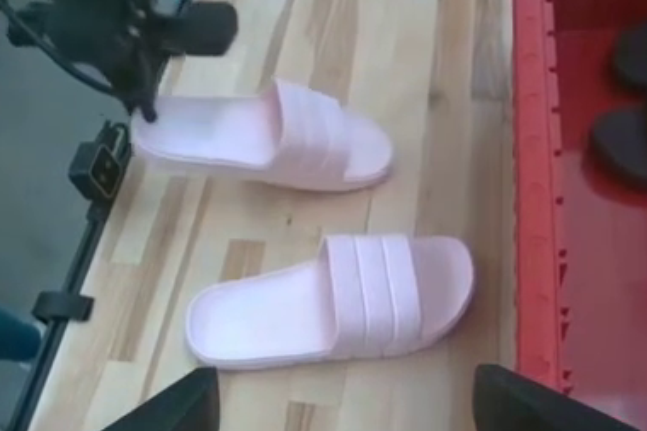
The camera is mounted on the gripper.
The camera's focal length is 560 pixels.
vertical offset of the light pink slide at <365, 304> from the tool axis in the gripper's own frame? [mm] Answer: 107 down
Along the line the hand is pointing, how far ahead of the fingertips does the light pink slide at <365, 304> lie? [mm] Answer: 306
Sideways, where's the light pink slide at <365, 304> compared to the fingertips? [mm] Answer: 43 to the right
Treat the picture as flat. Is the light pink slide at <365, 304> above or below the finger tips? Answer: above
